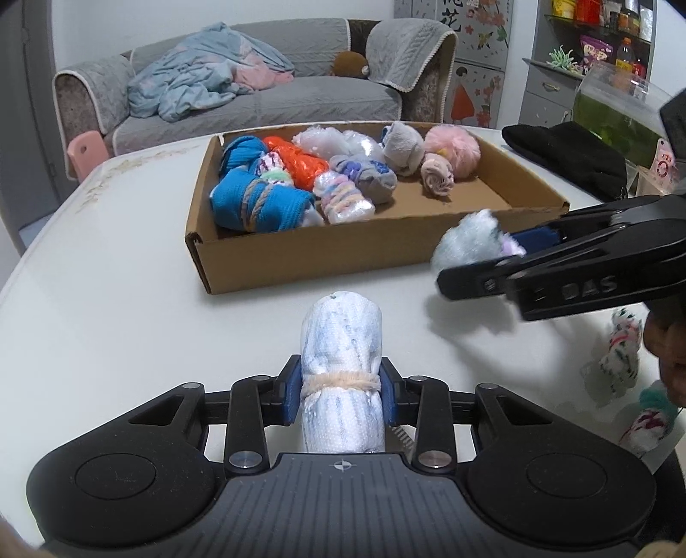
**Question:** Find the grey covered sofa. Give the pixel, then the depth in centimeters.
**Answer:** (x=314, y=100), 106.2cm

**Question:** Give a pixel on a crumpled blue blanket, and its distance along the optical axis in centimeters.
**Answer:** (x=201, y=71), 97.4cm

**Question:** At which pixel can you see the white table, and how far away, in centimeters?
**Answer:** (x=107, y=257), 24.7cm

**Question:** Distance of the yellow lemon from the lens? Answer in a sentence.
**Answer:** I don't see any yellow lemon in this image.

